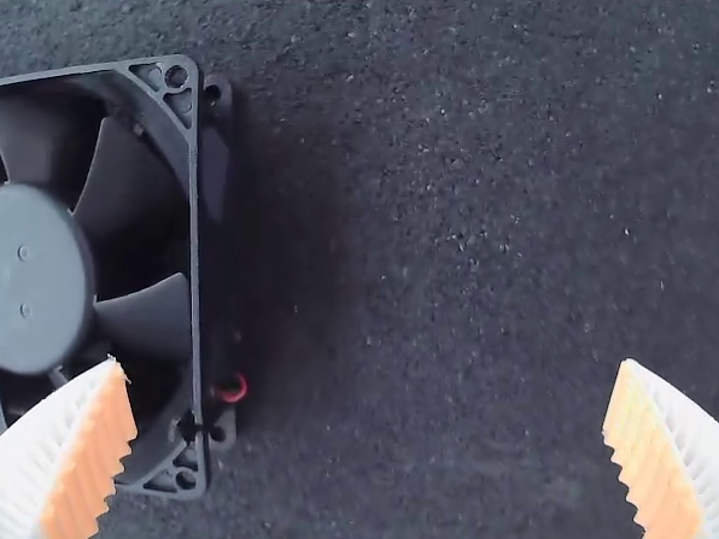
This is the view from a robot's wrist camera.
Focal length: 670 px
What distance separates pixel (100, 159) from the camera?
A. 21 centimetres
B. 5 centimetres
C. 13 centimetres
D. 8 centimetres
C

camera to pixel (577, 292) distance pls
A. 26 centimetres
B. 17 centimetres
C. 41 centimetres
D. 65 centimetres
B

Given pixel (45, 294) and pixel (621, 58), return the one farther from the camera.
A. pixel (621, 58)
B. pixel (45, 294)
A

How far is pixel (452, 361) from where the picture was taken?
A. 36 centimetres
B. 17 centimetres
B

